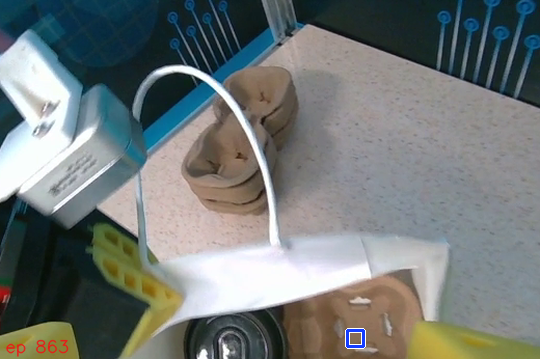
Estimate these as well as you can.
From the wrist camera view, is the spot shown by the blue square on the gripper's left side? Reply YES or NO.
NO

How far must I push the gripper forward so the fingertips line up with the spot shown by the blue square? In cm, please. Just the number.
22.1

